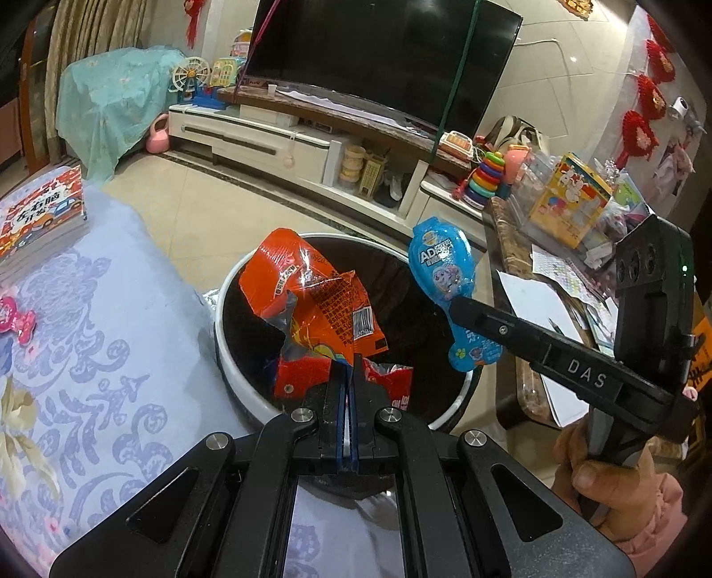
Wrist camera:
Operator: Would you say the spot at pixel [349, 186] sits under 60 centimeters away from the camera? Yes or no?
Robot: no
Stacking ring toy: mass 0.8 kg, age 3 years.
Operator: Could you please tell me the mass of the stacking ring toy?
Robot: 0.8 kg
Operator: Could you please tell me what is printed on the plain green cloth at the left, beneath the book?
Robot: The cloth beneath the book is not plain green, but pale blue with a swirling floral pattern.
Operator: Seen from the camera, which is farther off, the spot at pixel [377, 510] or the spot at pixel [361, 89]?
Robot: Of the two, the spot at pixel [377, 510] and the spot at pixel [361, 89], the farther is the spot at pixel [361, 89].
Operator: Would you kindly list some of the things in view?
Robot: Bin, wrappers, television, book, stacking rings, patterned cloth, papers
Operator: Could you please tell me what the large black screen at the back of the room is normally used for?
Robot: It is normally used for watching television programmes and videos.
